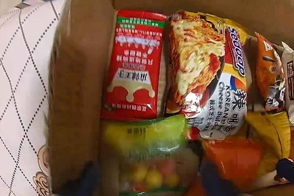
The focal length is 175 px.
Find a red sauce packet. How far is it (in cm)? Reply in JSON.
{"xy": [133, 64], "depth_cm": 18.3}
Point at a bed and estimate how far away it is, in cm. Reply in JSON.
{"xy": [4, 99], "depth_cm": 18.9}
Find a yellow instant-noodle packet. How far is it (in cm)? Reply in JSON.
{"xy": [207, 71], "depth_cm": 16.5}
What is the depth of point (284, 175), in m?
0.132
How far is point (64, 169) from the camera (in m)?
0.102
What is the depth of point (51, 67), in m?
0.087
